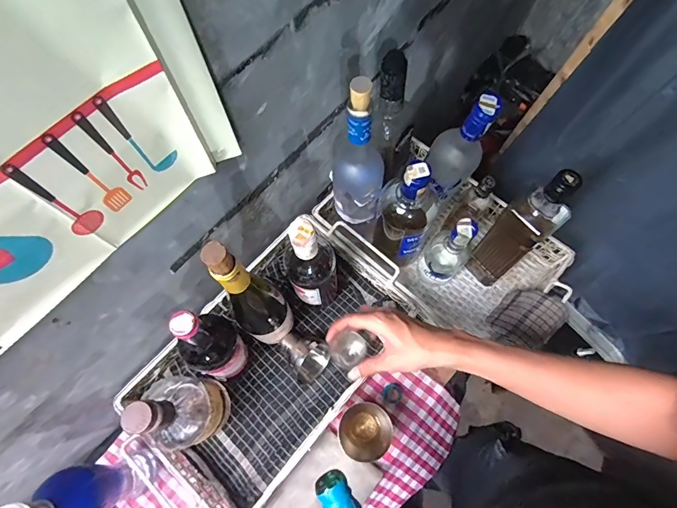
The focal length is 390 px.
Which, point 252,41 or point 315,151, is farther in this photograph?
point 315,151

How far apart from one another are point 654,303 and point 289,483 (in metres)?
0.669

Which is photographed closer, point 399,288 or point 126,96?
point 126,96

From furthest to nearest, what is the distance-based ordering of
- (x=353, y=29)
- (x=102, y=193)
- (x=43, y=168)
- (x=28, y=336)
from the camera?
(x=353, y=29)
(x=28, y=336)
(x=102, y=193)
(x=43, y=168)

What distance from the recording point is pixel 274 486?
560mm

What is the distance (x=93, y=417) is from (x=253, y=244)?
0.342 m

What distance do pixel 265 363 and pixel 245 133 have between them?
1.259 ft

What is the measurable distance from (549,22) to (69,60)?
3.848 feet

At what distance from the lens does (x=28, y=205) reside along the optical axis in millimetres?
275

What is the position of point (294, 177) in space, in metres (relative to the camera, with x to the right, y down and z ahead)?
(-0.066, -0.115, 0.584)

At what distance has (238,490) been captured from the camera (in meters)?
0.577

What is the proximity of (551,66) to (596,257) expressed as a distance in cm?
65.4

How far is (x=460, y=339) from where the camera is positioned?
1.520 feet

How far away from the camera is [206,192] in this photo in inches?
17.02

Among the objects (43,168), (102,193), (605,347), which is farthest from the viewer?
(605,347)

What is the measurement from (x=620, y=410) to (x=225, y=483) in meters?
0.523

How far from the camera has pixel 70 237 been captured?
323 millimetres

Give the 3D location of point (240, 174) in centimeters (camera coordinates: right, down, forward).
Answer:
(-11.8, -9.5, 46.3)

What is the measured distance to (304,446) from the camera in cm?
59.0

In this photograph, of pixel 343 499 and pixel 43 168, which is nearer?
pixel 43 168

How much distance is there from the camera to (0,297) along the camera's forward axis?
0.306m

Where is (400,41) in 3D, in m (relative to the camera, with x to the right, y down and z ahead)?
(0.093, -0.321, 0.584)

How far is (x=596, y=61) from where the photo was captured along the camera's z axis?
55.8 cm
